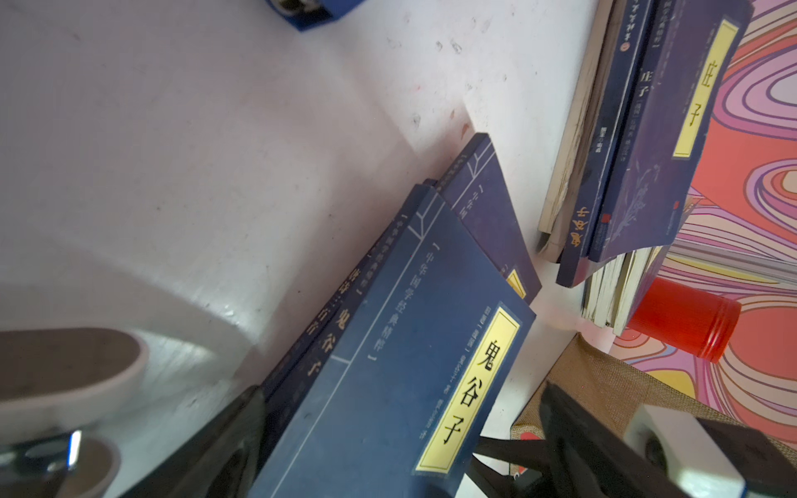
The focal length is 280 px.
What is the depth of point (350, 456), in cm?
10.9
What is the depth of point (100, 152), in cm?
6.7
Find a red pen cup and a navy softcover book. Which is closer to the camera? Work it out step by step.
Red pen cup: at (682, 315), depth ≈ 47.1 cm
Navy softcover book: at (471, 185), depth ≈ 13.2 cm
Depths: 13.2 < 47.1
Closer to the camera: navy softcover book
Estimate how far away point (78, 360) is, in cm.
6.4
